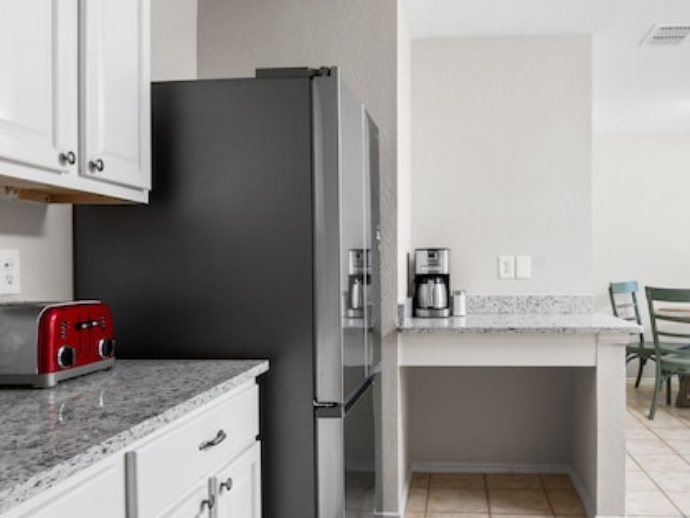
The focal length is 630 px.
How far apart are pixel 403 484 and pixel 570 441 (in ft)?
3.27

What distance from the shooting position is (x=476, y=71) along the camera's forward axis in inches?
133

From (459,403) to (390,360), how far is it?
0.86 meters

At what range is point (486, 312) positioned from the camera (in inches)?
130

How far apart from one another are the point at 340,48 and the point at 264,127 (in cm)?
110

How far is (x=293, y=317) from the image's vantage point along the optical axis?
6.03 feet

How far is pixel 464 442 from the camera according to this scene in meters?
3.40

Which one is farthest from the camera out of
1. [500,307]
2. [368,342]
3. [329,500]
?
[500,307]

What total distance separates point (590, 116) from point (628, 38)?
20.0 inches

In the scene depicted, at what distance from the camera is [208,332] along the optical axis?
74.1 inches

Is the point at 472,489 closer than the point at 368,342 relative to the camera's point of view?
No

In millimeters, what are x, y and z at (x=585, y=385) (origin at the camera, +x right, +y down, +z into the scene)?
(1130, 594, 2845)

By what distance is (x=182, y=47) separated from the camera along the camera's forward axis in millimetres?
2827

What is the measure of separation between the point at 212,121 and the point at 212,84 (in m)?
0.11

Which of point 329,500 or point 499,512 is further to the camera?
point 499,512

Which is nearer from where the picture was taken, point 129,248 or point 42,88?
point 42,88

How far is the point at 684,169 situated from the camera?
18.7ft

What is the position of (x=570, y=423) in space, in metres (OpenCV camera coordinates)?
(1.21, 0.89, 3.26)

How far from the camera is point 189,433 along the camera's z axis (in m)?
1.35

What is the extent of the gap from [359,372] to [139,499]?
1.06 meters

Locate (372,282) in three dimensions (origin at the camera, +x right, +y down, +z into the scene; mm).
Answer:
(106, 92, 2385)

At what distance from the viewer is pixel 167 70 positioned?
2.67 m

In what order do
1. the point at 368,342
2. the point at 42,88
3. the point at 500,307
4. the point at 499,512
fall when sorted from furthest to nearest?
the point at 500,307 > the point at 499,512 > the point at 368,342 > the point at 42,88
